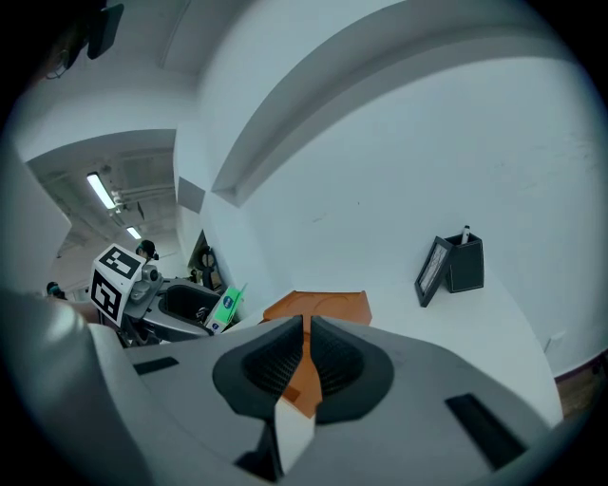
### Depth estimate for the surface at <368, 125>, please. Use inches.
Maybe 14.3in.

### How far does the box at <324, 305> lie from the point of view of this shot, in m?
About 0.344m from the camera.

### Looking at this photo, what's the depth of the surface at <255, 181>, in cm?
I'd say 79.6cm.

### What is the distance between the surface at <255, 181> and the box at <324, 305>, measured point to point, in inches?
Roughly 30.6in in a straight line.

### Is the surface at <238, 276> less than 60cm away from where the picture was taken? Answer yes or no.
no

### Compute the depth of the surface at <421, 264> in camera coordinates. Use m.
The camera is 0.368m from the surface at <421, 264>.

